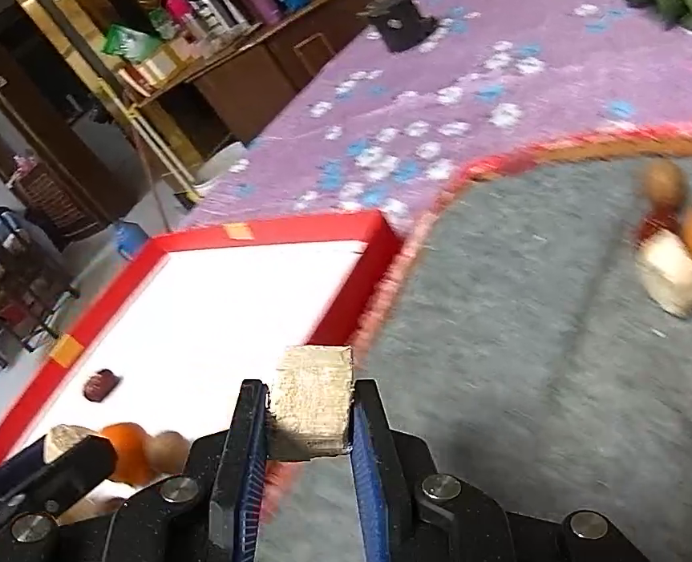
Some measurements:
**Tell me the distance from the viewpoint to the surface at x=82, y=107. Answer in a sentence.**
I'd say 456 cm.

**I'm trying to figure out if the surface at x=536, y=293 or the surface at x=355, y=46 is closer to the camera. Which? Answer in a sentence.**
The surface at x=536, y=293 is in front.

**please estimate depth for the surface at x=661, y=489
Tell me briefly.**
12 cm, roughly.

**Can you estimate how far the surface at x=355, y=46 is from the surface at x=222, y=200? Tell me briefly.**
Approximately 33 cm.

**What's the camera depth reading for the surface at x=394, y=542? Answer in a sentence.**
The surface at x=394, y=542 sits about 7 cm away.

